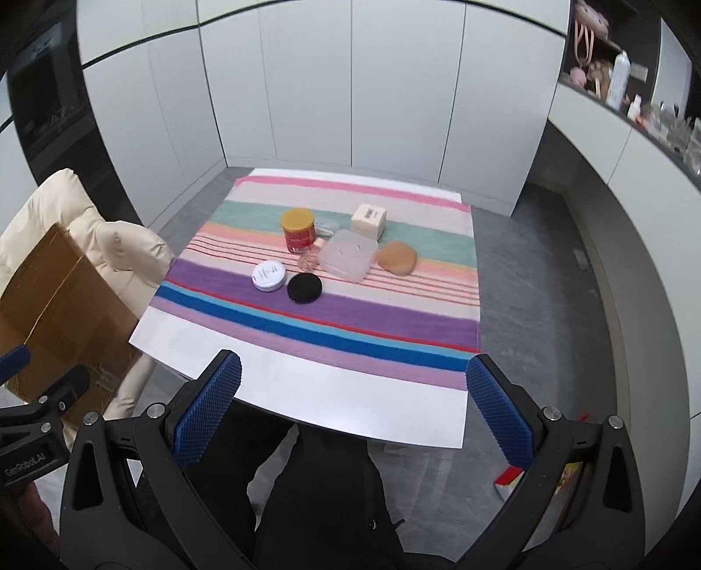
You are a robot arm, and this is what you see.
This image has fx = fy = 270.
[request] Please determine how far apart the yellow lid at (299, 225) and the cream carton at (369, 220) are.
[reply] About 119 mm.
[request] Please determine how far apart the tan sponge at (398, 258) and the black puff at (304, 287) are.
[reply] About 160 mm.
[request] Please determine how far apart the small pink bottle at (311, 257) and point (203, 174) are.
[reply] About 1421 mm.
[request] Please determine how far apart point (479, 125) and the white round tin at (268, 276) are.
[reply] About 1112 mm.
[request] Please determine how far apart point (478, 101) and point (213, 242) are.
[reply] About 1134 mm.
